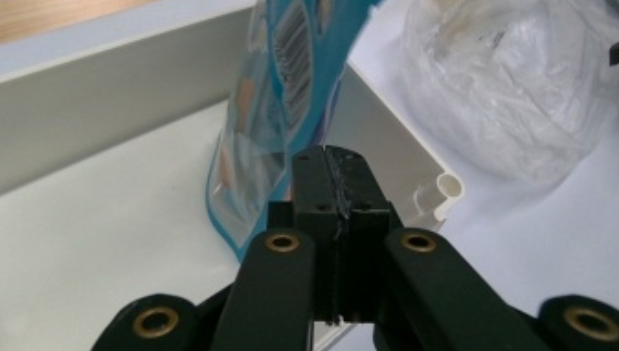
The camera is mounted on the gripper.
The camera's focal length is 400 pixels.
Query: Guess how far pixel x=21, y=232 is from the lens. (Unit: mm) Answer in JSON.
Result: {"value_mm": 241}
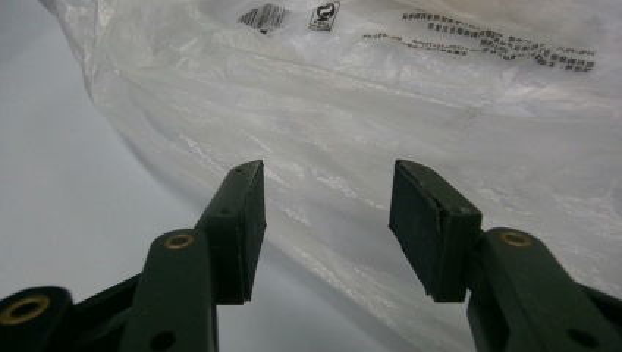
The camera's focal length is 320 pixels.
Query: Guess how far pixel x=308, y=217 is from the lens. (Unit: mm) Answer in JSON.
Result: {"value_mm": 153}
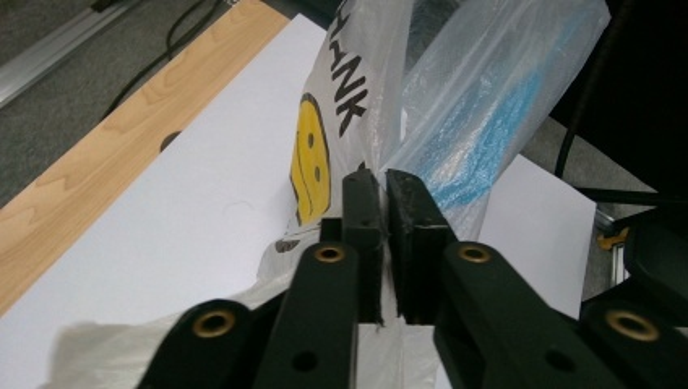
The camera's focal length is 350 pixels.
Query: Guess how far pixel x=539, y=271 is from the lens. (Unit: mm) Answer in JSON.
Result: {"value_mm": 430}
